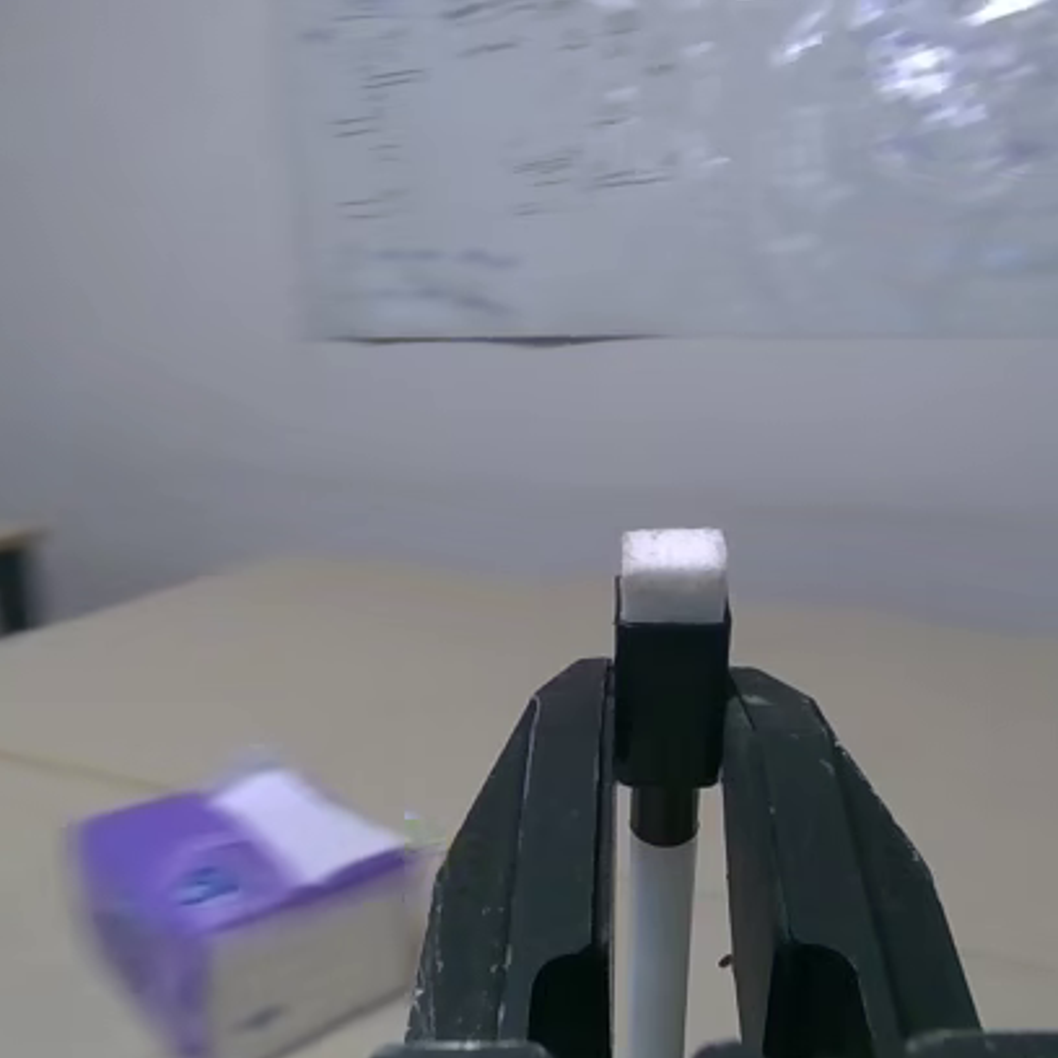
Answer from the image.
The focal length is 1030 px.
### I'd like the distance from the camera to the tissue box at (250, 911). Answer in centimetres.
36.0 centimetres

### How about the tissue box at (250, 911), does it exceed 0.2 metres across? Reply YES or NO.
NO

